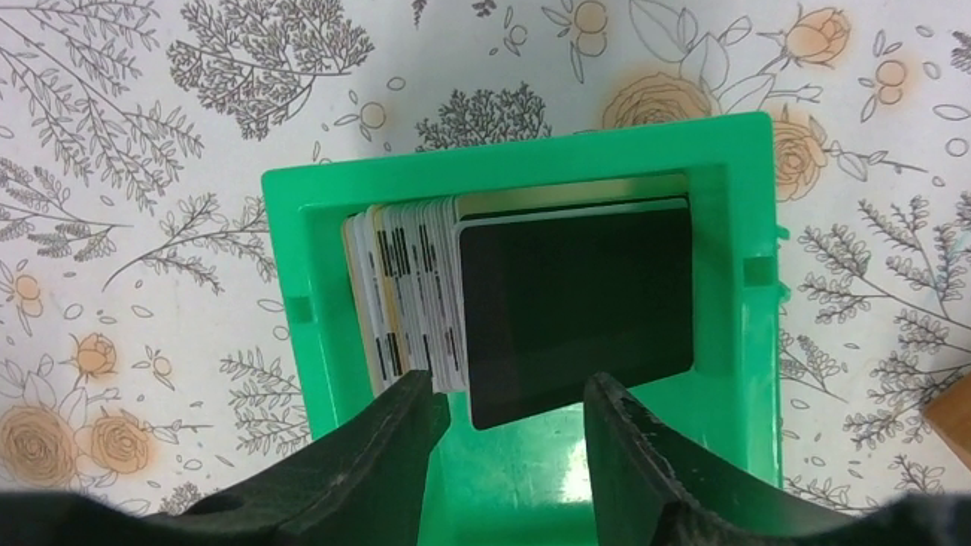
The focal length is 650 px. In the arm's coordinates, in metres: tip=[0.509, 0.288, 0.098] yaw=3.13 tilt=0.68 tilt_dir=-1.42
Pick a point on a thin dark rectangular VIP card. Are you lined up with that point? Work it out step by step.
Thin dark rectangular VIP card: at (576, 288)
Going straight down, the gripper lands at: (521, 350)
Offset right in the picture ≈ 0.015 m
Offset up in the picture ≈ 0.015 m
Picture right, in the arm's axes = (cos(yaw), sin(yaw)) = (cos(3.13), sin(3.13)) = (-1.000, 0.012)
Picture up, in the arm's axes = (-sin(yaw), cos(yaw)) = (-0.012, -1.000)
Move = offset right · picture right + offset up · picture up = 0.015 · (-1.000, 0.012) + 0.015 · (-0.012, -1.000) = (-0.015, -0.015) m
Target = tip + move = (0.509, 0.288) + (-0.015, -0.015) = (0.494, 0.273) m
Length of the move = √((-0.015)² + (-0.015)²) = 0.021 m
Lined up (within 0.02 m)? 0.021 ≥ 0.02, so no
